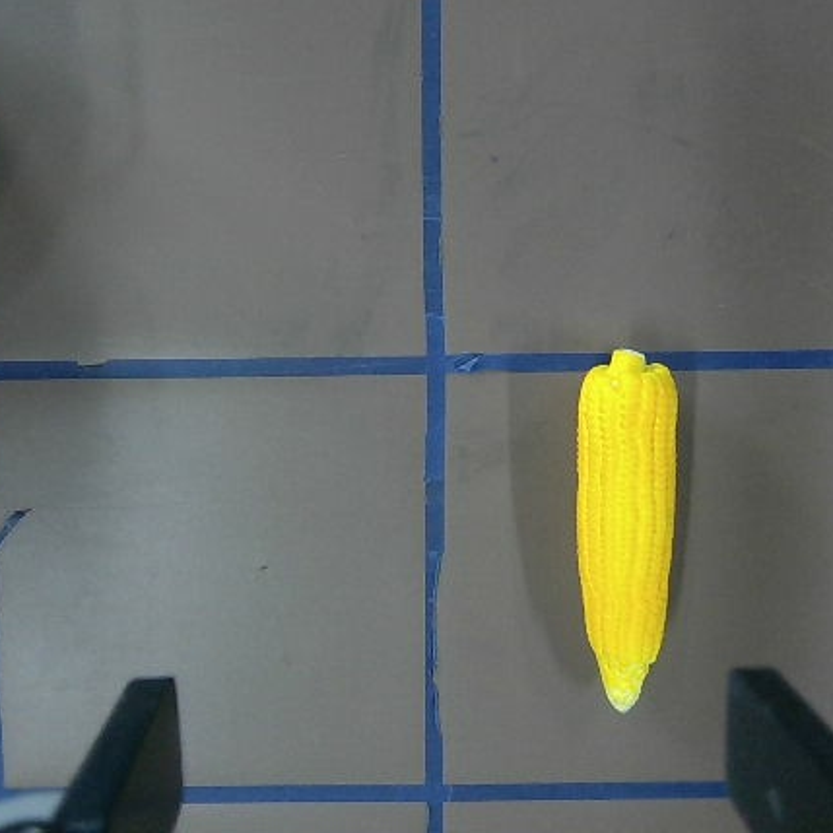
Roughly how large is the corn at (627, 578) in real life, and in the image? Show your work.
Real size ≈ 18.7 cm
Edges: (627, 350), (627, 711)
Apparent size = 711 − 350 = 361 px
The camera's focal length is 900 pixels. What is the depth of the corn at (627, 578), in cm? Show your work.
Distance from the camera = focal length × real size / apparent size = 900 × 18.7 / 361 = 46.6 cm
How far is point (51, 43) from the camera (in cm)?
46.2
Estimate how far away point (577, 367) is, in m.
0.48
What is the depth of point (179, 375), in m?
0.48
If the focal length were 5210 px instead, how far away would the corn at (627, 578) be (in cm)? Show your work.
Distance from the camera = focal length × real size / apparent size = 5210 × 18.7 / 361 = 269.9 cm
